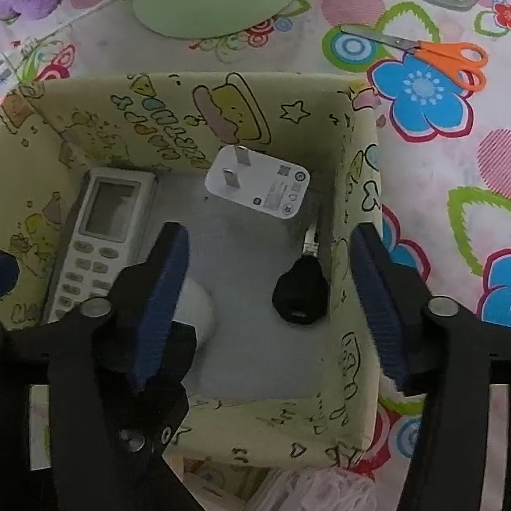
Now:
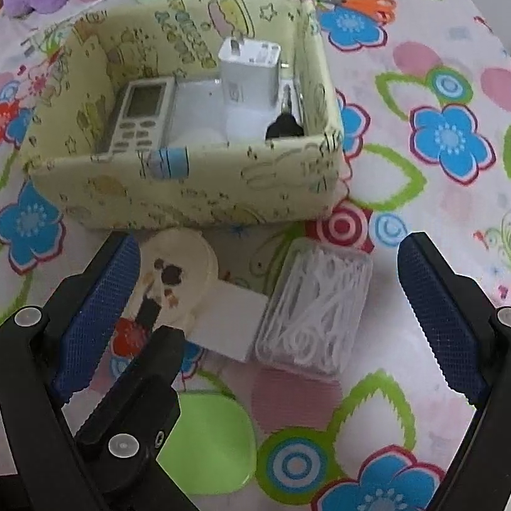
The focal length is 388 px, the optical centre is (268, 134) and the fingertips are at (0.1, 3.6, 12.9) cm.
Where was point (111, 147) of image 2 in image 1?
[62, 278]
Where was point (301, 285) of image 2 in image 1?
[284, 503]
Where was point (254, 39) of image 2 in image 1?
[268, 153]
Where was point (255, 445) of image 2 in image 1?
out of view
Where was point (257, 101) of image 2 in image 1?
[271, 232]
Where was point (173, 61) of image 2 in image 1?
[149, 155]
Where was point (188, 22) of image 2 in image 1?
[164, 112]
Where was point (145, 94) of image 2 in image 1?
[113, 196]
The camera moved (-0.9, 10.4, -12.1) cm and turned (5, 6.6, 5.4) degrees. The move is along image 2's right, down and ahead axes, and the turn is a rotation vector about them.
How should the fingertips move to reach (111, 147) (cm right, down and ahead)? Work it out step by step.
In image 1: (62, 278)
Lens distortion: too large to triangulate
Estimated depth ≈ 29.5 cm
Right of the camera ≈ -12.6 cm
Down from the camera ≈ 1.0 cm
From the fingertips = (right, down, depth) - fingertips = (-12.6, 1.0, 29.5) - (0.1, 3.6, 12.9) = (-12.7, -2.6, 16.6) cm
Is that point where the fingertips would close? no
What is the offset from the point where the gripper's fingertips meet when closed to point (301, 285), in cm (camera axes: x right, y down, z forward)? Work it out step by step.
In image 1: (284, 503)
Lens distortion: too large to triangulate
Estimated depth ≈ 23.9 cm
Right of the camera ≈ 2.2 cm
Down from the camera ≈ 9.8 cm
From the fingertips = (right, down, depth) - fingertips = (2.2, 9.8, 23.9) - (0.1, 3.6, 12.9) = (2.1, 6.2, 11.0) cm
Is that point where the fingertips would close? no
